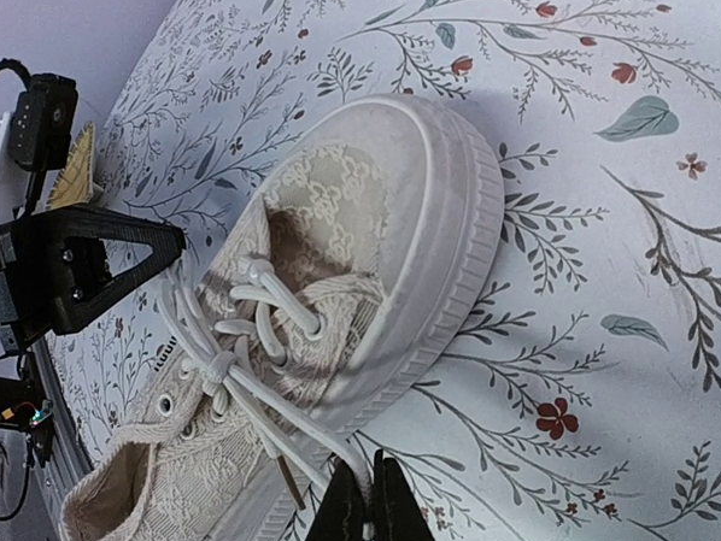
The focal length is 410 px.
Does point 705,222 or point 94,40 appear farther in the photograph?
point 94,40

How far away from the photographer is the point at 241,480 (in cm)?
12.2

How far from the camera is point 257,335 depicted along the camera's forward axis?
5.14 inches

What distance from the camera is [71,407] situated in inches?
13.49

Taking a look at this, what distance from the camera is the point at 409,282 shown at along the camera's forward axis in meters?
0.117

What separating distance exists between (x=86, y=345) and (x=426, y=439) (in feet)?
1.188

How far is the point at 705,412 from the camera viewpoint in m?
0.092

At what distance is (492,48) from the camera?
0.169 metres

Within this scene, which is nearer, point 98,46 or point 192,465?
point 192,465

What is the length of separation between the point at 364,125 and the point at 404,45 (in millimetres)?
108

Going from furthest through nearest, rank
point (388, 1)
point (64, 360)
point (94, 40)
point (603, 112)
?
point (94, 40) → point (64, 360) → point (388, 1) → point (603, 112)

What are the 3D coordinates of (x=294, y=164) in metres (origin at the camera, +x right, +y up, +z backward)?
(-0.024, 0.039, -0.147)

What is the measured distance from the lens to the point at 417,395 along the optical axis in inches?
5.91

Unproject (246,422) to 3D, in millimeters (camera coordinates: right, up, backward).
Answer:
(-37, -49, -123)

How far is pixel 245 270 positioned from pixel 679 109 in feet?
0.577

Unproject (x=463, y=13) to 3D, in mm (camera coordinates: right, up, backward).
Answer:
(55, 137, -185)

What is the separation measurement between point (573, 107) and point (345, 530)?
163mm

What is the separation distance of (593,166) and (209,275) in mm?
156

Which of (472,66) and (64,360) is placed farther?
(64,360)

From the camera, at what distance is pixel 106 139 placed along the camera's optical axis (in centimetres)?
48.4

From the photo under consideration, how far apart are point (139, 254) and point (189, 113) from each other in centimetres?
13.3

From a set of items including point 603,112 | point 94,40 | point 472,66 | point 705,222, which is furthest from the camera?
point 94,40

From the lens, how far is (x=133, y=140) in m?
0.404
